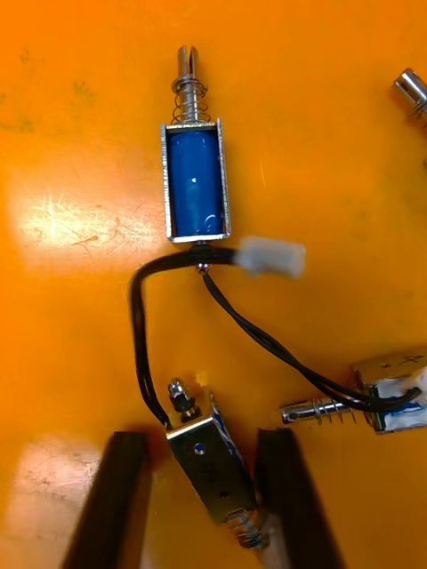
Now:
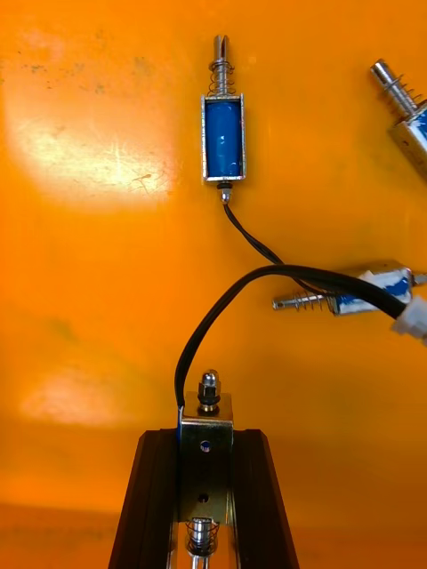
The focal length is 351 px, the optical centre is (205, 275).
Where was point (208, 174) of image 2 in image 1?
[175, 233]
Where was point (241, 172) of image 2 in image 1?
[224, 229]
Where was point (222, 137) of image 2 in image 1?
[194, 180]
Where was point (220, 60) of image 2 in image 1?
[186, 77]
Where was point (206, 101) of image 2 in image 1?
[168, 131]
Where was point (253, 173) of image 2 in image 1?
[241, 229]
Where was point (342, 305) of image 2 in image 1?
[389, 418]
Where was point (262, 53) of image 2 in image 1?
[245, 71]
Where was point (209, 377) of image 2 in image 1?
moved
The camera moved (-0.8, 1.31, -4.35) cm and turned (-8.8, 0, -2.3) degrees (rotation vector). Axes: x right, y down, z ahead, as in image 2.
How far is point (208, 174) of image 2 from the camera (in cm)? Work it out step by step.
In image 1: (175, 233)
Lens distortion: small
Corrected for the turn = (175, 233) rotated by (8.8, 0, 2.3) degrees = (177, 176)
Shift in x = 177 - 208 = -31 px
Pixels from centre = 177 - 205 = -28 px
Depth = (focal length · move right - pixels from centre · move ahead) / shift = (351 · (-0.8) - (-28) · (-4.35)) / (-31) = (-280.8 - 121.8) / (-31) = -402.6 / (-31) = 13.0 cm
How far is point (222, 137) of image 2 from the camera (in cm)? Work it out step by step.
In image 1: (194, 180)
Lens distortion: small
Corrected for the turn = (194, 180) rotated by (8.8, 0, 2.3) degrees = (199, 119)
Shift in x = 199 - 222 = -23 px
Pixels from centre = 199 - 205 = -6 px
Depth = (focal length · move right - pixels from centre · move ahead) / shift = (351 · (-0.8) - (-6) · (-4.35)) / (-23) = (-280.8 - 26.1) / (-23) = -306.9 / (-23) = 13.3 cm
